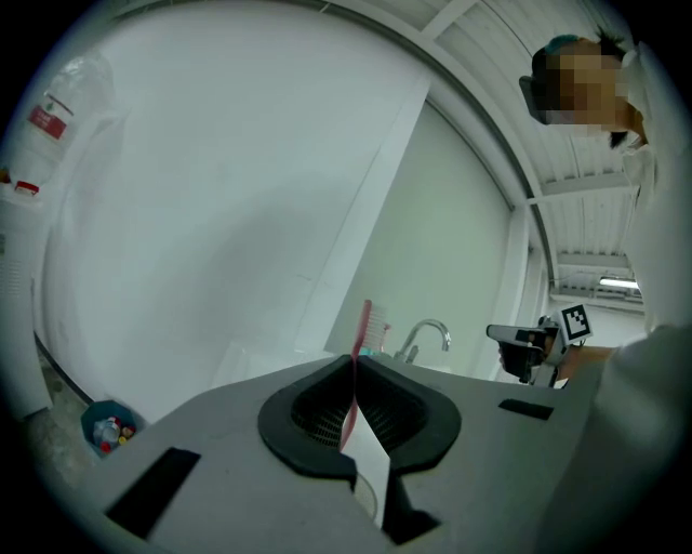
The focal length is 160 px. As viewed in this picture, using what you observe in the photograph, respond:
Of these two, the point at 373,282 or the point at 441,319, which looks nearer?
the point at 373,282

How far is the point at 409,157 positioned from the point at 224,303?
1.03m

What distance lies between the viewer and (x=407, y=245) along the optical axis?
0.74 m

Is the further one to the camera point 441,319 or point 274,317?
point 441,319

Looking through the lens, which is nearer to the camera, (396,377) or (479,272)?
(396,377)

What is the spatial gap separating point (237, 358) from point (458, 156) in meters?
1.67

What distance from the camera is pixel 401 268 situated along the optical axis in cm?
73.4

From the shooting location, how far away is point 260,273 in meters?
0.40

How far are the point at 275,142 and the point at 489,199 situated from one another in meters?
1.62

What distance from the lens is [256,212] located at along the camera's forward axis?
14.95 inches

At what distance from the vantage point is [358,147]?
0.47 m

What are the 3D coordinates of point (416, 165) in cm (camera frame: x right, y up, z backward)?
(37.6, 61.0, -75.4)

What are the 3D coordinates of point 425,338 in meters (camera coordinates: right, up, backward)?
(0.428, -0.342, -0.822)

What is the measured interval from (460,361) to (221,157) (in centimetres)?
167.3

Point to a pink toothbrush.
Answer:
(361, 332)

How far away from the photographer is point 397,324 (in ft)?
2.44

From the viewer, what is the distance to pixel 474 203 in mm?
968

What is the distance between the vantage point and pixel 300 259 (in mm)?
429
